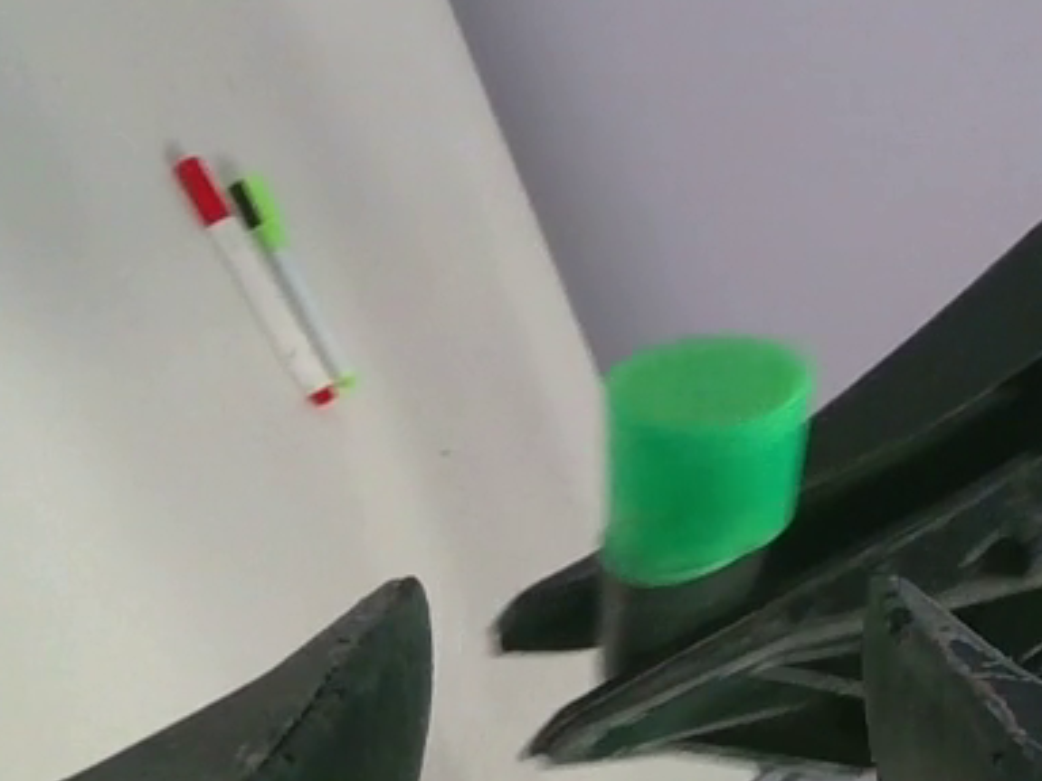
Prompt: Is the green cap more than 1 cm in width?
Response: Yes.

Prompt: ok so the green pen at x=259, y=212 and the green cap, which one is further away from the camera in this shot
Response: It's the green pen.

